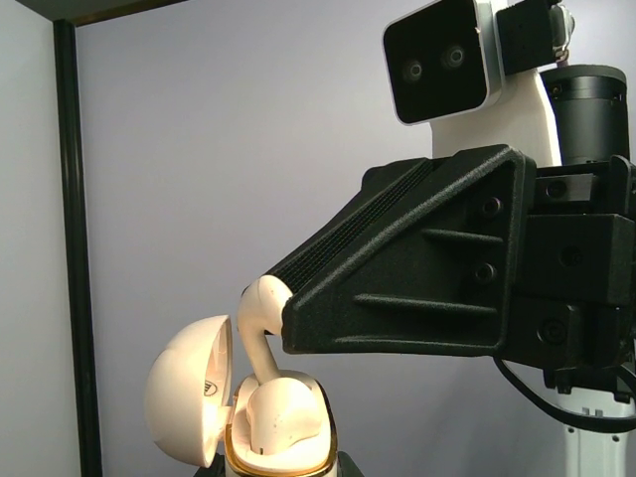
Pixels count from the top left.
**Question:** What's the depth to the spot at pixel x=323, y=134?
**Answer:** Approximately 0.719 m.

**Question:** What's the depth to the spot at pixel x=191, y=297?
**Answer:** Approximately 0.773 m.

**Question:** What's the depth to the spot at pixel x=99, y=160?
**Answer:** Approximately 0.811 m.

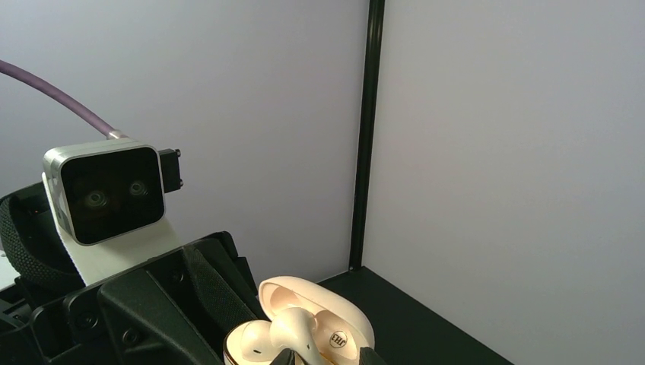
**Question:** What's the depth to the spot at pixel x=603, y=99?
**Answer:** Approximately 0.507 m.

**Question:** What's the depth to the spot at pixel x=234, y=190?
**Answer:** Approximately 0.751 m.

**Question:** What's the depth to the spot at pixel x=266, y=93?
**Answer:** Approximately 0.737 m.

